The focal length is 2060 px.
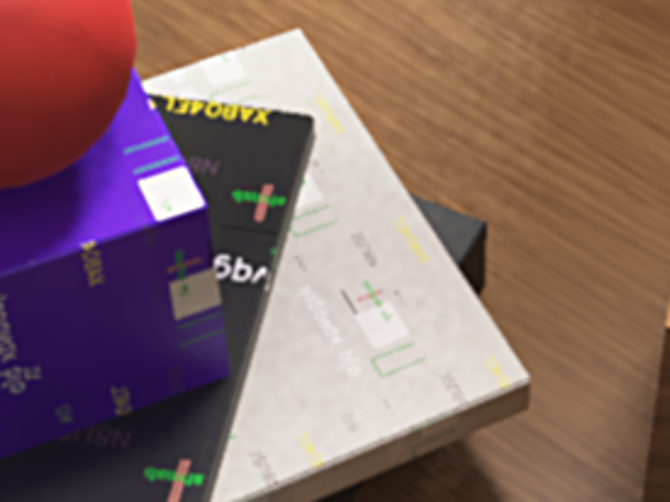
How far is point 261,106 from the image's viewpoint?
70.5cm

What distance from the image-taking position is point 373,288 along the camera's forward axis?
65.3cm

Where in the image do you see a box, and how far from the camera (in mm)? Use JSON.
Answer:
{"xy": [40, 283], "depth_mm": 556}

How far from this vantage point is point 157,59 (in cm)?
79.3

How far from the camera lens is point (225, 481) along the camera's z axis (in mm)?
609

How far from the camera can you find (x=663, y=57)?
2.576 ft

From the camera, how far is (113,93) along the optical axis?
53.9cm
